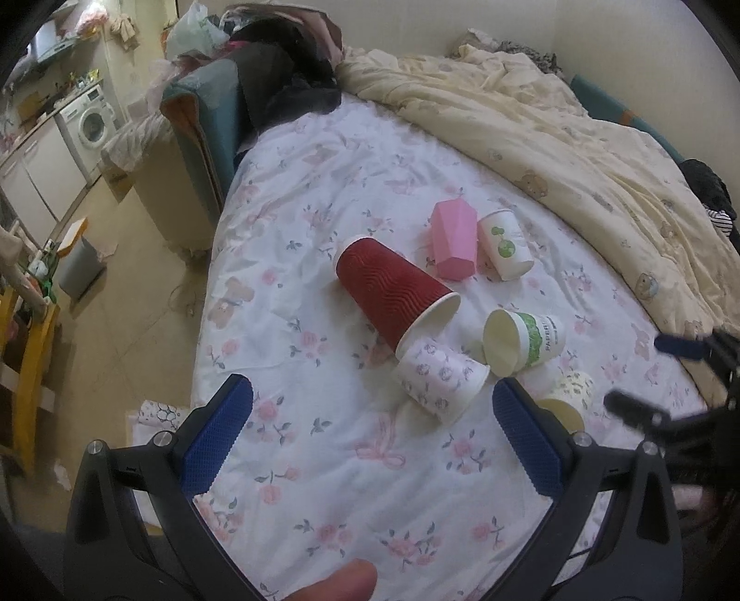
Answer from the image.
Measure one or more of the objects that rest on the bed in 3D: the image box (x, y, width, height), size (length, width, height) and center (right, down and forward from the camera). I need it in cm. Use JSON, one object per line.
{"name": "red paper cup", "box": [334, 237, 127, 120], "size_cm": [12.9, 7.4, 7.9], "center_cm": [2.0, -1.2, 29.1]}

